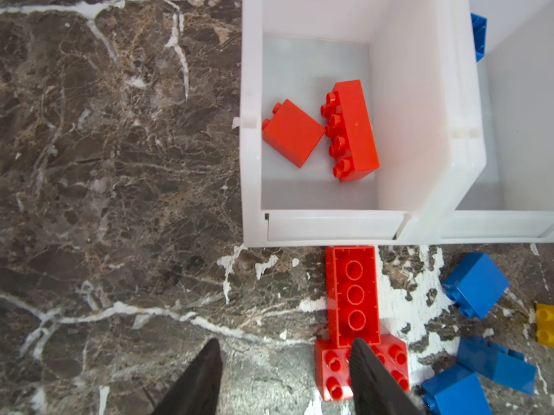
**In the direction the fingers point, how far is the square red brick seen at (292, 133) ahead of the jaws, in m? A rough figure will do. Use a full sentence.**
Only counting the approach direction, the square red brick seen at (292, 133) is forward of the fingertip plane by 0.13 metres.

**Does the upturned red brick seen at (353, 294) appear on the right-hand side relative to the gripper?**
Yes.

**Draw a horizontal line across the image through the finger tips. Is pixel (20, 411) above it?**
No.

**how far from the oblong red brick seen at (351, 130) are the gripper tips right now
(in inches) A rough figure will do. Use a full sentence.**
The gap between the jaw tips and the oblong red brick seen at (351, 130) is about 6 inches.

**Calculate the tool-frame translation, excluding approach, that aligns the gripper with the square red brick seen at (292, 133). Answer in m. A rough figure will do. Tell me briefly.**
You'd move 0.01 metres right and 0.06 metres up.

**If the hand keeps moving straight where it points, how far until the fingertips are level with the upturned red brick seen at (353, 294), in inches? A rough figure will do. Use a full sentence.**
Along the gripper's pointing direction, the upturned red brick seen at (353, 294) lies ahead of the fingertips by 3 inches.

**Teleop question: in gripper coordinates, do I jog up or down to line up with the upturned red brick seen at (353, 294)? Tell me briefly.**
The gripper should go down.

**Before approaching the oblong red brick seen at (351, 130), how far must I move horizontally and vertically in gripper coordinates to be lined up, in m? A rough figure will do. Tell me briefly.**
The gripper should go 0.05 metres right and 0.06 metres up.

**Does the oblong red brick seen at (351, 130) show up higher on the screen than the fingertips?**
Yes.

